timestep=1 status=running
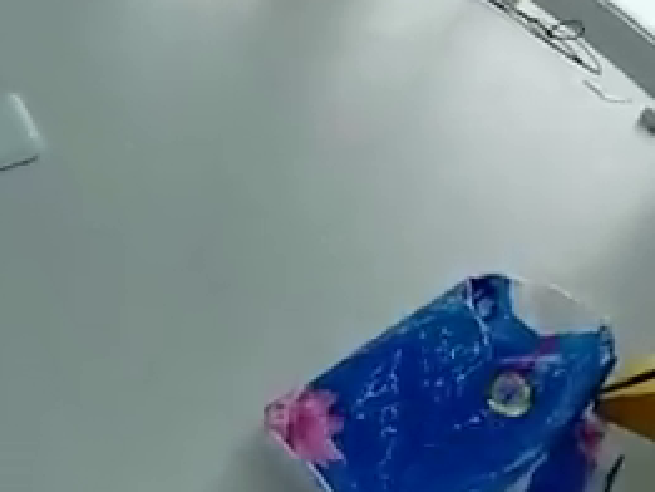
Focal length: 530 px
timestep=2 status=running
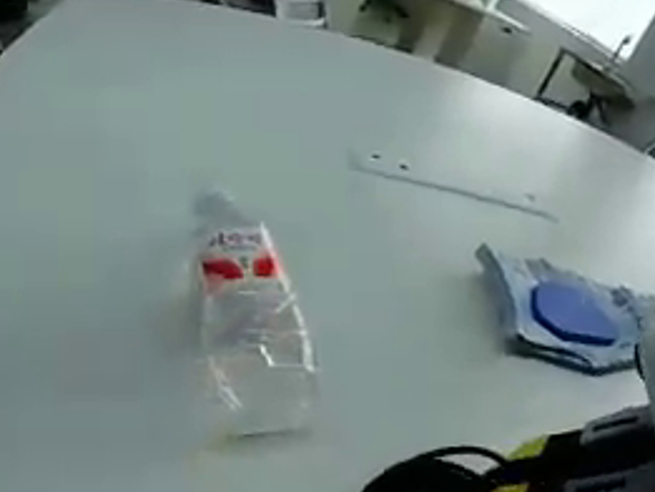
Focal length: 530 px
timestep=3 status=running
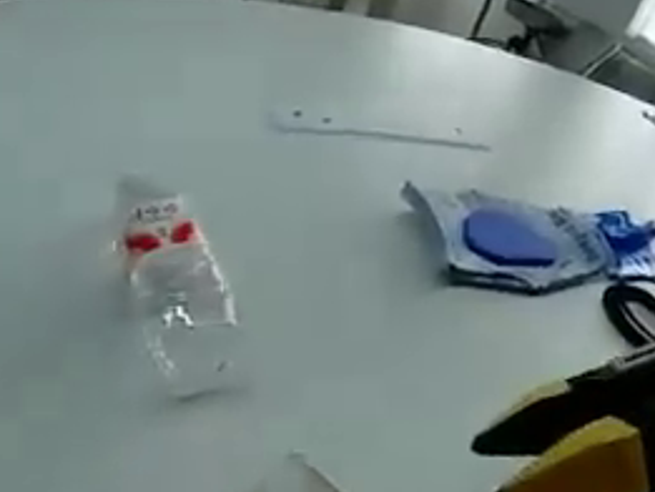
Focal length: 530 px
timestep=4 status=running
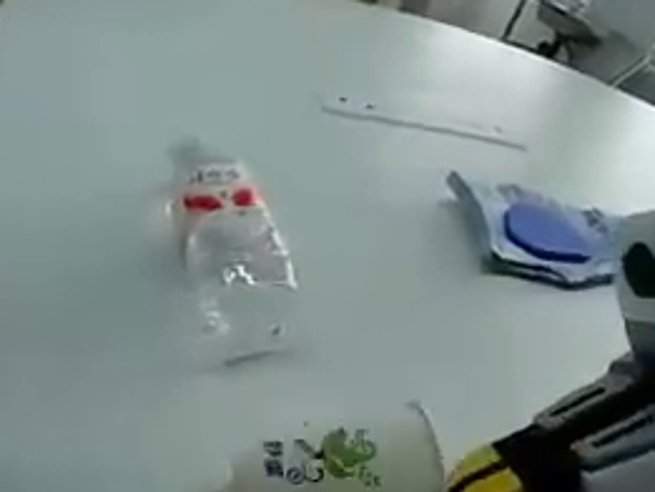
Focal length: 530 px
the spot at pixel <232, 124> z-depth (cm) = 49.6
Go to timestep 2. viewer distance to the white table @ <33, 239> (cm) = 33.4
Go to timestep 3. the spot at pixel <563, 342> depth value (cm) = 40.0
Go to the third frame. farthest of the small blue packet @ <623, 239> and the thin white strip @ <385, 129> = thin white strip
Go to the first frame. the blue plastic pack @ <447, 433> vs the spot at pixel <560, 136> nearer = blue plastic pack @ <447, 433>
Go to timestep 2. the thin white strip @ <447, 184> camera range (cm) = 60.8
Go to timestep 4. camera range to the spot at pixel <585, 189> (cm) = 64.6
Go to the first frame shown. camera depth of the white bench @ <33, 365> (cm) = 13.7
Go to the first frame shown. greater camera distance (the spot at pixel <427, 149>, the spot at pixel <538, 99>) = spot at pixel <538, 99>
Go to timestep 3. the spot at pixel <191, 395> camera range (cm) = 28.3
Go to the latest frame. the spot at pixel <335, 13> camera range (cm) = 94.1
